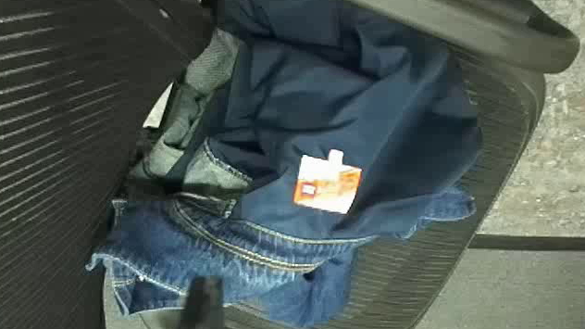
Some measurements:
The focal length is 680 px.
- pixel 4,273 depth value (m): 0.430
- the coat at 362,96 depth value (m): 0.535
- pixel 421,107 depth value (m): 0.631
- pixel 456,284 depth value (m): 1.513
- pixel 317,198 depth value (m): 0.506
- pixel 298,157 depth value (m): 0.507
